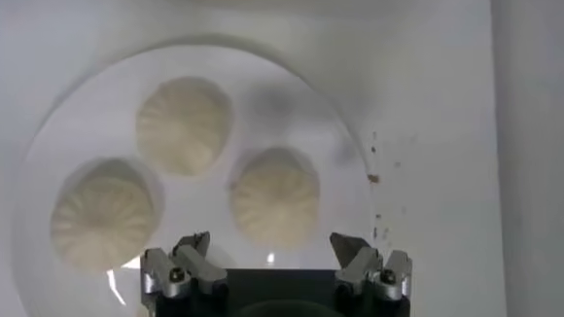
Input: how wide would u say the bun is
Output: 8.8 cm
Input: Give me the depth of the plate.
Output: 27.3 cm
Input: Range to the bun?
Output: 30.9 cm
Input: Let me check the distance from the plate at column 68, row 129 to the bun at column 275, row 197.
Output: 19.5 cm
